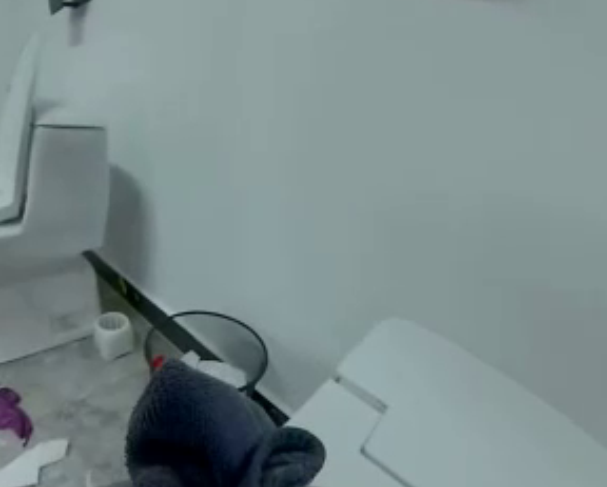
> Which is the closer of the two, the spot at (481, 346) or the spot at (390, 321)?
the spot at (390, 321)
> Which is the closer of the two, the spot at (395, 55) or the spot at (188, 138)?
the spot at (395, 55)
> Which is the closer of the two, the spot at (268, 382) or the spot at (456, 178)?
the spot at (456, 178)
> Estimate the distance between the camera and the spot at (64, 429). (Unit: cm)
49.2 cm
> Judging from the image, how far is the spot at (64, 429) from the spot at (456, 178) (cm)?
87.5 cm
